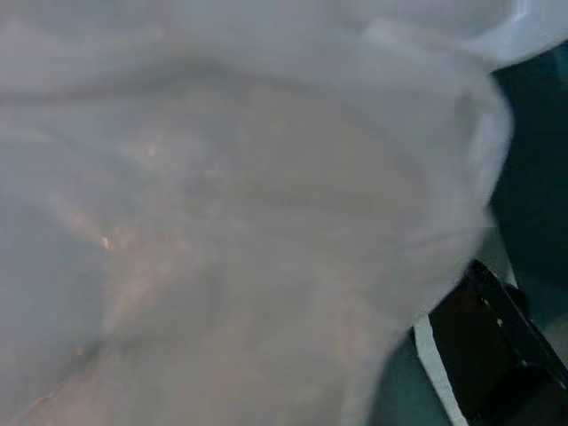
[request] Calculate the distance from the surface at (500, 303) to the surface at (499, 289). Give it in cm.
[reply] 0.3 cm
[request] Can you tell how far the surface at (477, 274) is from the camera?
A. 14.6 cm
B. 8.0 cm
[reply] B.
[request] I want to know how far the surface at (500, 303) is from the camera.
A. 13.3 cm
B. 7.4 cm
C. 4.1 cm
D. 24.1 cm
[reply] B.
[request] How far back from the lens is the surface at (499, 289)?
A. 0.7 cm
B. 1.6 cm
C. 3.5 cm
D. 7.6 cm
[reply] D.
